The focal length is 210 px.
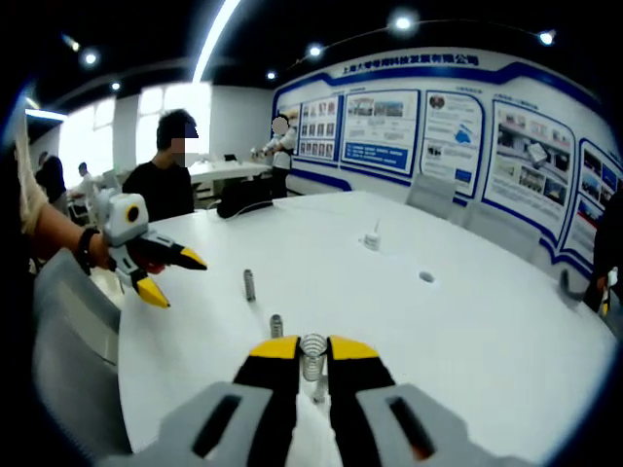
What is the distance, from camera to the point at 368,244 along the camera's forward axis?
0.51 meters

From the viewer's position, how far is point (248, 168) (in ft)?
6.54

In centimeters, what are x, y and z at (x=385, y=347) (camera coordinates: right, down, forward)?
(10.0, 15.1, 24.9)

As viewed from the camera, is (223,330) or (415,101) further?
(415,101)

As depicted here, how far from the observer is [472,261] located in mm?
493

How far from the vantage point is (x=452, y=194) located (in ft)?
4.99

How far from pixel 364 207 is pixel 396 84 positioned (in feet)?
6.75

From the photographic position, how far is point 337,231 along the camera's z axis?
61.1cm

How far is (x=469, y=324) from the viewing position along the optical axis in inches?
10.76

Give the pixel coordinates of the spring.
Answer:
(311, 357)

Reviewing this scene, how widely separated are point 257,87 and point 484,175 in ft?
16.01

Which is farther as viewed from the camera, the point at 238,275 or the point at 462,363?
the point at 238,275

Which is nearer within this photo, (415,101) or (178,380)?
(178,380)

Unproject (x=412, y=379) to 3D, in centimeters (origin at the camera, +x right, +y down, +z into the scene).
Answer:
(12.5, 17.9, 19.6)

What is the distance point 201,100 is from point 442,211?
15.957 feet

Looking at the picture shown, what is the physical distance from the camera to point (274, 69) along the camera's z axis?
3286 millimetres

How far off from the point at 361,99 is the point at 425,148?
1158 mm

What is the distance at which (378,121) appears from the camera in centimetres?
214.7
